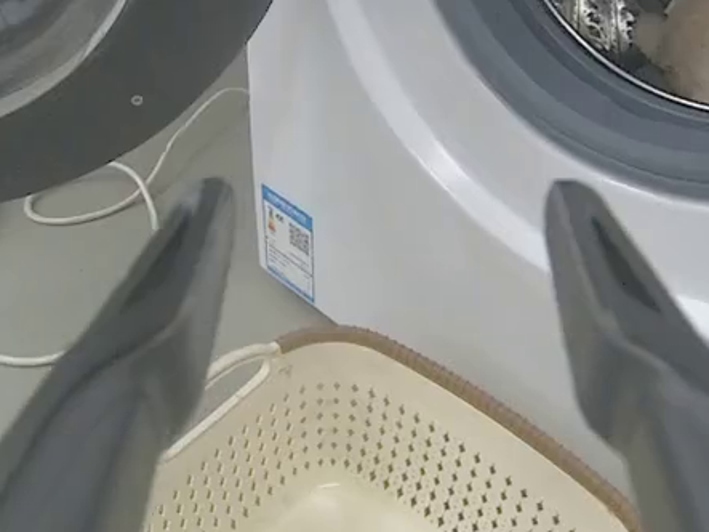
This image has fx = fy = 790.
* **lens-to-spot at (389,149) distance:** 56.0 centimetres
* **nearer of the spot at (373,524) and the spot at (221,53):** the spot at (221,53)
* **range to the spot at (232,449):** 57.2 centimetres
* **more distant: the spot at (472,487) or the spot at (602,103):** the spot at (472,487)
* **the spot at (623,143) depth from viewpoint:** 44.6 centimetres
